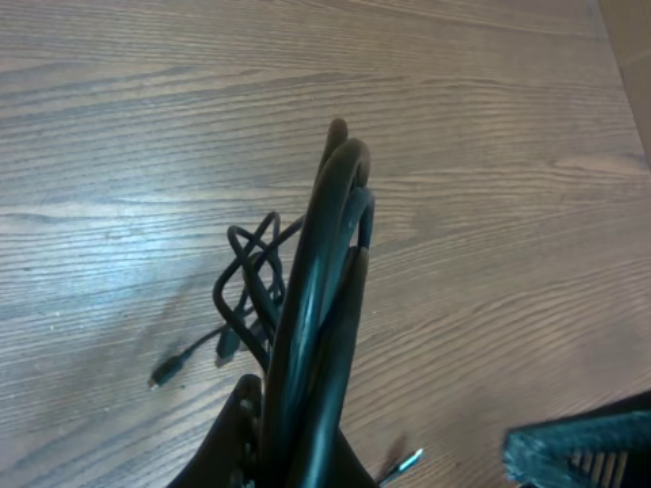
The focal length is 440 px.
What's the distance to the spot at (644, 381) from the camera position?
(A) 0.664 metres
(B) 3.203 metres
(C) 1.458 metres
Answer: (A) 0.664 metres
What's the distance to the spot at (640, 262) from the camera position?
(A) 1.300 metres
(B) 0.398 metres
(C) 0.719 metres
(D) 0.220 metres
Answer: (C) 0.719 metres
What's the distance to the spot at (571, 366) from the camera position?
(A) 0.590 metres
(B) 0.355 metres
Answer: (A) 0.590 metres
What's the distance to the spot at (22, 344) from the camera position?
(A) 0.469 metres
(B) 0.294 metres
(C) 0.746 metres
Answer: (B) 0.294 metres
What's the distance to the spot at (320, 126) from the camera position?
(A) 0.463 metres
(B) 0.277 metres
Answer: (A) 0.463 metres
